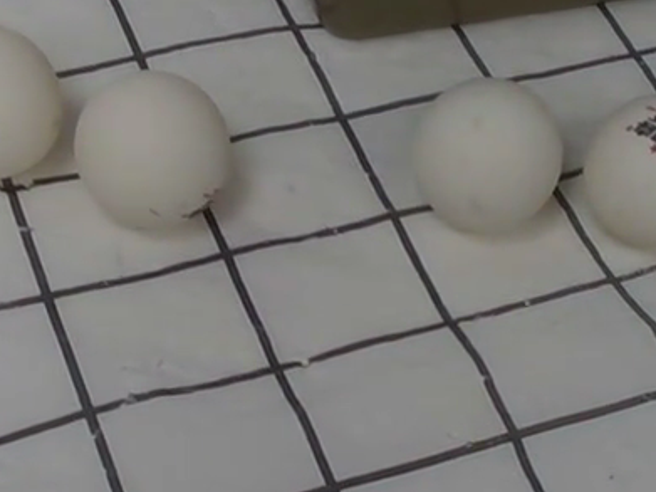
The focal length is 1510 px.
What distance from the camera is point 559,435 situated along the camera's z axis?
0.377 metres

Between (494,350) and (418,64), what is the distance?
0.108 metres

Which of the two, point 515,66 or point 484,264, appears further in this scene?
point 515,66

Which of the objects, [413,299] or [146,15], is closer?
[413,299]

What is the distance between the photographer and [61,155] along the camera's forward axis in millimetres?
428

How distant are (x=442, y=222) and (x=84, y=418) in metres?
0.116

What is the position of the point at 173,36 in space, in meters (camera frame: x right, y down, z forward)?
(-0.046, -0.063, 0.465)

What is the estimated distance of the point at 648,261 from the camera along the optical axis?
0.418 meters

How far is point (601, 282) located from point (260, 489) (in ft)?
0.378

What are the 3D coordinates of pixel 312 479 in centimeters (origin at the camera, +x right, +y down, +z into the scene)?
(-0.4, 5.6, 36.3)

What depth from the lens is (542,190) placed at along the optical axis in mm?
407

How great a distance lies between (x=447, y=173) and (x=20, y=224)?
11.5 centimetres

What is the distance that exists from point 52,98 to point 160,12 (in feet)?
0.222

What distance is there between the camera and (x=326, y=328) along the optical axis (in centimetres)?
39.5

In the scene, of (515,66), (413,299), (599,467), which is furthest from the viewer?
(515,66)

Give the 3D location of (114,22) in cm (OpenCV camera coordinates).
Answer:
(-6.4, -6.7, 46.6)

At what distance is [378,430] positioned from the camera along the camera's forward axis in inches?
14.73

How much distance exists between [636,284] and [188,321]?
12.2 centimetres

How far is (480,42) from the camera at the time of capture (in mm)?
471

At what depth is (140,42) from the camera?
46.1 cm

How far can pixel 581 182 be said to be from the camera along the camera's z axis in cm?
43.7

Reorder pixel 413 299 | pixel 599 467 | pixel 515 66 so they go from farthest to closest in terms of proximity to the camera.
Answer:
pixel 515 66, pixel 413 299, pixel 599 467

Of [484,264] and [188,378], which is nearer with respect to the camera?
[188,378]
